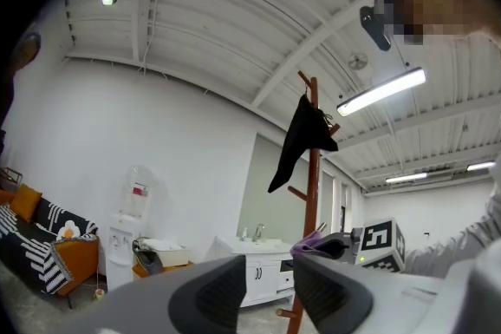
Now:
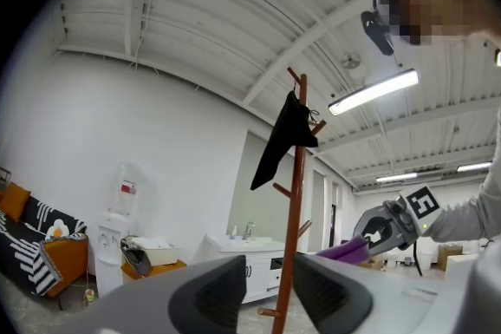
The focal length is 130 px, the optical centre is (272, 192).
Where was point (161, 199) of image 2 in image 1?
[172, 201]
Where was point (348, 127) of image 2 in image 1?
[356, 127]
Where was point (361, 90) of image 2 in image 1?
[368, 91]
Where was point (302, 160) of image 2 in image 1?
[317, 163]
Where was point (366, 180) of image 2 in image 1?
[375, 180]
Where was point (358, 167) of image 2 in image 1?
[367, 168]
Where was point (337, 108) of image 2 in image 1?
[345, 109]
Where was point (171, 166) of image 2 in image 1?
[182, 169]
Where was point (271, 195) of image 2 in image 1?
[282, 197]
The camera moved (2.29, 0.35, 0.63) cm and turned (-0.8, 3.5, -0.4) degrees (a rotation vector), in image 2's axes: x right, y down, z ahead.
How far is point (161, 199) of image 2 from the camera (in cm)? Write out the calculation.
Same point in image 1: (172, 201)
Lens distortion: too large to triangulate
Depth ≈ 114.8 cm
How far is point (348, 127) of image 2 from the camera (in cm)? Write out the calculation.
Same point in image 1: (356, 127)
Lens distortion: too large to triangulate
Depth ≈ 203.5 cm
